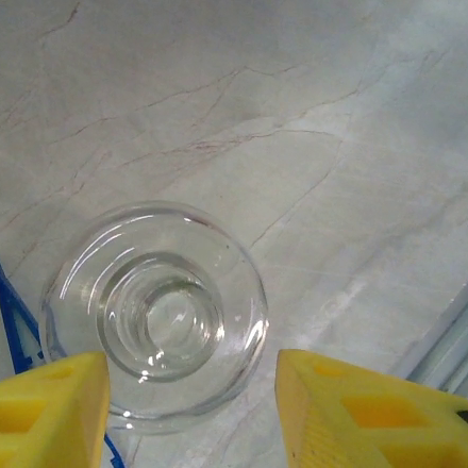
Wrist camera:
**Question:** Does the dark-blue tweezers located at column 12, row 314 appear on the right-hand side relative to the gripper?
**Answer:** nope

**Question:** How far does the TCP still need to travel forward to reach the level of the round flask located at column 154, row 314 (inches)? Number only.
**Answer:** 3

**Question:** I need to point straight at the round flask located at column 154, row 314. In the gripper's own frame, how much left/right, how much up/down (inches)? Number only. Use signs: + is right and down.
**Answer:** -1, 2

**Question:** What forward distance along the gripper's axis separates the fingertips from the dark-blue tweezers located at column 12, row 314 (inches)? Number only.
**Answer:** 3

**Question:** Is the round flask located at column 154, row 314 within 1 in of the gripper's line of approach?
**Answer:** nope

